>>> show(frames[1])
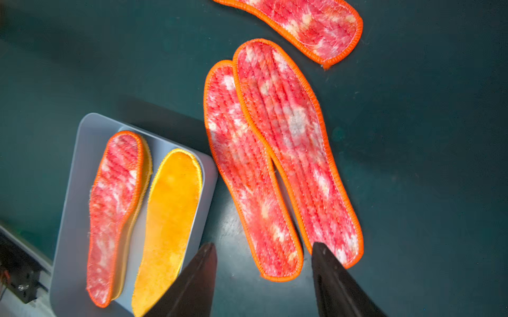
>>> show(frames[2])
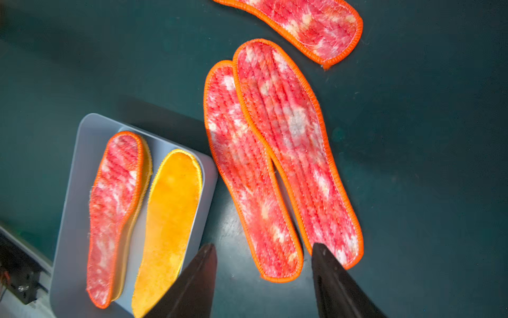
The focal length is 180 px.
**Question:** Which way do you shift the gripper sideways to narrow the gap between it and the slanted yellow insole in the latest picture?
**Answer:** left

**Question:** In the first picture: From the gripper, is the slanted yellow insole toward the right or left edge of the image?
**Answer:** left

